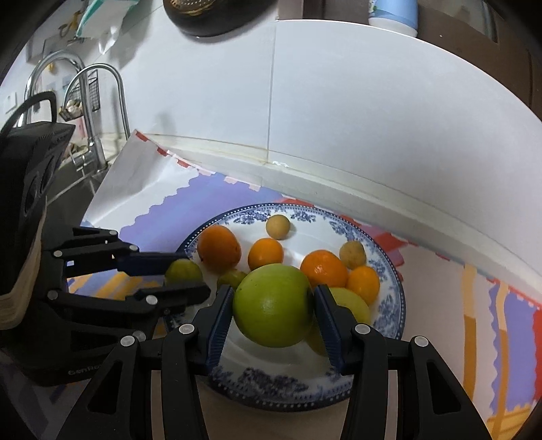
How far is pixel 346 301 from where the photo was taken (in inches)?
4.88

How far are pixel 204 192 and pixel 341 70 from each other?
0.795ft

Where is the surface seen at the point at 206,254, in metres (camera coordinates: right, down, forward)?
(-0.058, 0.019, 0.171)

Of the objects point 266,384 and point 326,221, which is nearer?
point 266,384

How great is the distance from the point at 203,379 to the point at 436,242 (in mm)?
280

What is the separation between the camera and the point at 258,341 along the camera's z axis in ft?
0.336

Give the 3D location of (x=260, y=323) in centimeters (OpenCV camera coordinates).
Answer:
(-0.7, 4.5, 9.6)

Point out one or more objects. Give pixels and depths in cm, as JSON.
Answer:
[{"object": "large green apple", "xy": [273, 307], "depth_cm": 9.6}]

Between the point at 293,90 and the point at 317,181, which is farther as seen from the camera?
the point at 317,181

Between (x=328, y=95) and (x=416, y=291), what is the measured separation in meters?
0.234

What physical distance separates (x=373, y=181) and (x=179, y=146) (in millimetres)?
332

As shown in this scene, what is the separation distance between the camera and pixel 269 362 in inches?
5.02

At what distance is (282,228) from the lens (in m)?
0.216

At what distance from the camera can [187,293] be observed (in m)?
0.126

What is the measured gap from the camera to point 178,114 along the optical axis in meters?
0.304

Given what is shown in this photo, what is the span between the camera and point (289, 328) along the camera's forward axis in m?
0.095

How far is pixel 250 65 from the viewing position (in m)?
0.203

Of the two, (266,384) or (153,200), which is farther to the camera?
(153,200)
